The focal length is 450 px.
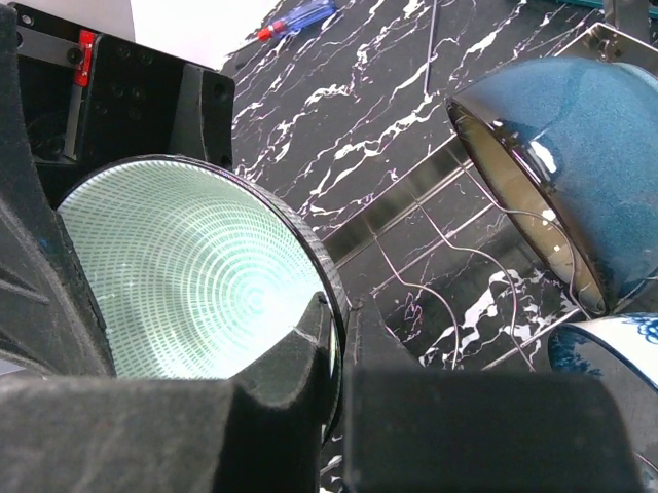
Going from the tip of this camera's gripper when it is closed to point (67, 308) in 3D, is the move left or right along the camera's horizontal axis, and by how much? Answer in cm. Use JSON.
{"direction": "left", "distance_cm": 8.1}

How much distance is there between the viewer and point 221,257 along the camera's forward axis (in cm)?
16.0

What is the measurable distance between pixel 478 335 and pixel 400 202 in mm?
131

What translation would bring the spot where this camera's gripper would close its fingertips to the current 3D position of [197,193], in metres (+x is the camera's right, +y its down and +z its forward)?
(-0.046, -0.036, -0.006)

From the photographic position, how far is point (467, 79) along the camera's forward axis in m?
0.385

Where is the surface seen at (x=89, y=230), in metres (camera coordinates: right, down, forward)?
(-0.077, -0.005, 0.152)

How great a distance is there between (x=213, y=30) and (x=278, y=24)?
0.365ft

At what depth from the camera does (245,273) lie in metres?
0.159

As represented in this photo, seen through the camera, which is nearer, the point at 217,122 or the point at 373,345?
the point at 373,345

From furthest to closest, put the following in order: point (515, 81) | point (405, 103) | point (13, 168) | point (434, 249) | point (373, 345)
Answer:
point (405, 103) > point (434, 249) > point (515, 81) > point (13, 168) > point (373, 345)

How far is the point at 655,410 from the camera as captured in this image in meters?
0.179

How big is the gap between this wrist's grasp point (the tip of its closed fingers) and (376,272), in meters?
0.210

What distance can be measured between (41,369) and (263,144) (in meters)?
0.419

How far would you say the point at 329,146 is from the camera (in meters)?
0.458

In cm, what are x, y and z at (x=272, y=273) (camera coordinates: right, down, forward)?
(-1.8, 0.9, 15.2)

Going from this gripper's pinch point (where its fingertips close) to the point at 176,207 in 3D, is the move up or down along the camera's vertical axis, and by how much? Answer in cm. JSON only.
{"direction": "up", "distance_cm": 3.2}

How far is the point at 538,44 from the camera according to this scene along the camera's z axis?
356 mm

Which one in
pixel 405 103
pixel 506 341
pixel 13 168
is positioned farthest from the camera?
pixel 405 103

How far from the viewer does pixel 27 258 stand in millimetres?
139

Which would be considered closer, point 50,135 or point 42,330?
point 42,330

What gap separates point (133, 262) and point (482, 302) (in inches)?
8.64

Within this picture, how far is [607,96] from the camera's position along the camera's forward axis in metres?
0.148

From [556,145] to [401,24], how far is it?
15.19 inches

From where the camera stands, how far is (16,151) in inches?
5.39

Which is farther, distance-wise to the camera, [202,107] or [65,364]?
[202,107]

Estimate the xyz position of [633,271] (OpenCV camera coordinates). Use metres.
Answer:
(0.117, 0.010, 0.160)

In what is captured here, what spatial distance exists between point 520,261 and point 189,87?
22.3 cm
